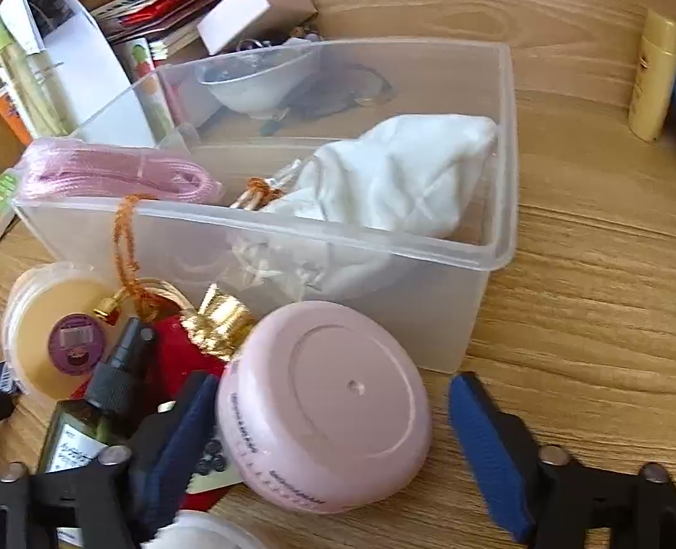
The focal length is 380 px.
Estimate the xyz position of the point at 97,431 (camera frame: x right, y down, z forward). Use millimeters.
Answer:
(-80, 52, 102)

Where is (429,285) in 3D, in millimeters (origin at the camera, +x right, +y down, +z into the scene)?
(24, 3, 101)

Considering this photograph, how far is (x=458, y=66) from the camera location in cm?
18.4

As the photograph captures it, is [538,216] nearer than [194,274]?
No

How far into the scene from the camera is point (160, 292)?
0.160 m

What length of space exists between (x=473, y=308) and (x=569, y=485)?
55 millimetres

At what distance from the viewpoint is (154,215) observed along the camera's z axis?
118 mm

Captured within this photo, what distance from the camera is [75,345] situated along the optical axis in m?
0.136

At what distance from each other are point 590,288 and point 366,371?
0.120 metres

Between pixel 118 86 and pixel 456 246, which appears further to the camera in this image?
pixel 118 86

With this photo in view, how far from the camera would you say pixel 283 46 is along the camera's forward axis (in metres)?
0.213

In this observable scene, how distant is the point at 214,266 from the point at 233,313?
0.020 m

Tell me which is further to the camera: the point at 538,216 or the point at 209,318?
the point at 538,216

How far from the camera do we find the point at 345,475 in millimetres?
82

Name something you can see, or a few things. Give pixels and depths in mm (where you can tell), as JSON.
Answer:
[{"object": "white cloth bag", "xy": [401, 179], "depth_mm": 137}, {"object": "pink jar", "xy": [332, 409], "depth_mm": 92}, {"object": "small yellow bottle", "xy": [652, 74]}, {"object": "dark green spray bottle", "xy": [90, 415], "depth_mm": 106}]

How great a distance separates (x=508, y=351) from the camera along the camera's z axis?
14.1 centimetres

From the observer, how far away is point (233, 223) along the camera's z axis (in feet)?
0.350

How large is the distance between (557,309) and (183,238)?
15.3cm
